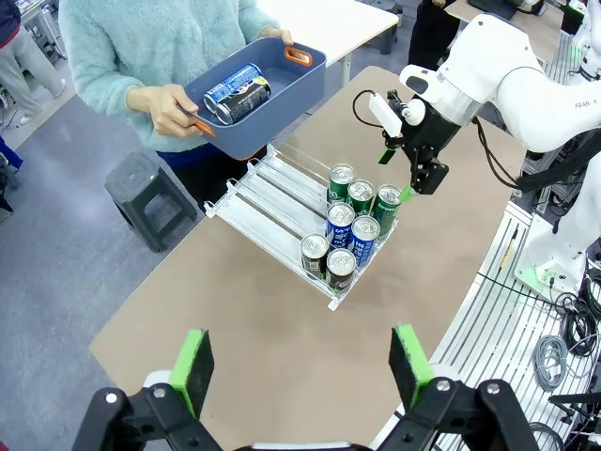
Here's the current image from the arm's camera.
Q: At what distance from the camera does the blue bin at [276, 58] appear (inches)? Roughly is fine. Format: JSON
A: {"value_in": 30}
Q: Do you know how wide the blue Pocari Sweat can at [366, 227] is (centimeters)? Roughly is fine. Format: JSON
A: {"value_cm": 4}
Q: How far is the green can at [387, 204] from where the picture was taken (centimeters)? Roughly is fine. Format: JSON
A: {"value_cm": 62}
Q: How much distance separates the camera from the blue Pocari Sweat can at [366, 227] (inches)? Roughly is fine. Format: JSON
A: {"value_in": 24}
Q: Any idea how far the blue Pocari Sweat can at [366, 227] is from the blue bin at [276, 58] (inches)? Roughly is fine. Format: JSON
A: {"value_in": 19}
